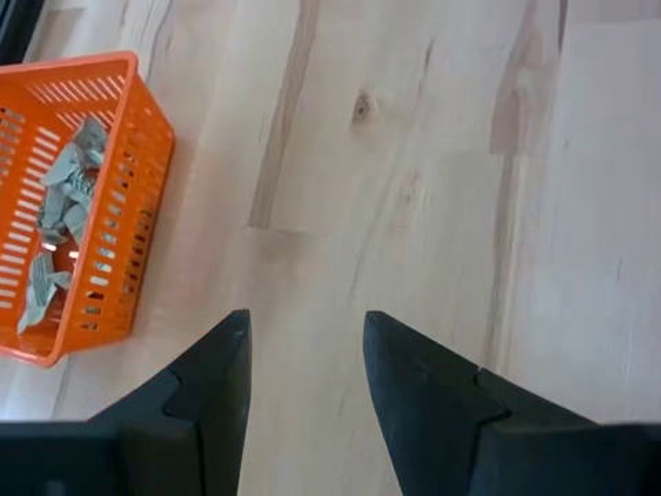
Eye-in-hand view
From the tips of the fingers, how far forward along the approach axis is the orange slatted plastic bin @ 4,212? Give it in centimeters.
16 cm
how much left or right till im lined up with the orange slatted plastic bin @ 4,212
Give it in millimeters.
left: 169 mm
